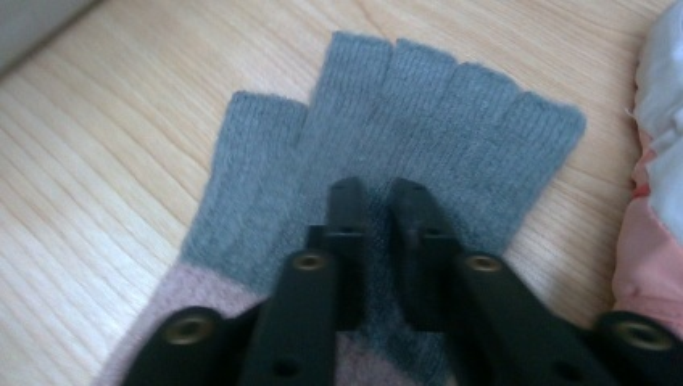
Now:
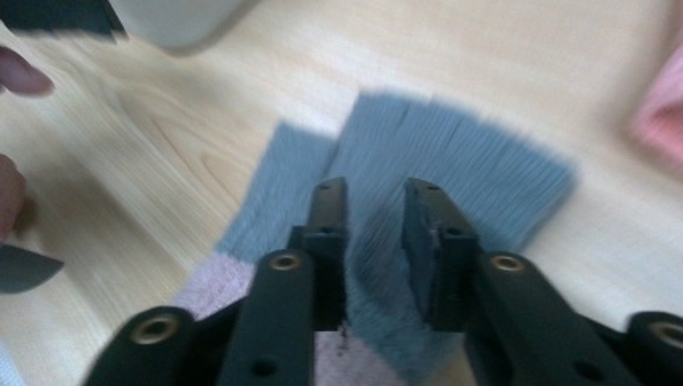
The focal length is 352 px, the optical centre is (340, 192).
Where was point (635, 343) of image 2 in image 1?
on the gripper
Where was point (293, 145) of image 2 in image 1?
moved
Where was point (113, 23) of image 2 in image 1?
moved
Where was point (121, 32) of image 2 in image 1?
out of view
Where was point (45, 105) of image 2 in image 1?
out of view
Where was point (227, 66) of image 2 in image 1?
out of view
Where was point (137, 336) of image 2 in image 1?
on the gripper
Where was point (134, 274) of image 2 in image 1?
out of view
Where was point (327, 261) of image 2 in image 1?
on the gripper
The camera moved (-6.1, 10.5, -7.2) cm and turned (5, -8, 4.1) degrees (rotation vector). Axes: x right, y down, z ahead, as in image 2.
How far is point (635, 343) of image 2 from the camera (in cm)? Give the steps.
In image 1: it moves with the camera, so can't triangulate
Depth by eye ≈ 5.5 cm
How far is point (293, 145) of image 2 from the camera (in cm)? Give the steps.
In image 1: it moved, so can't triangulate
Depth by eye ≈ 16.3 cm
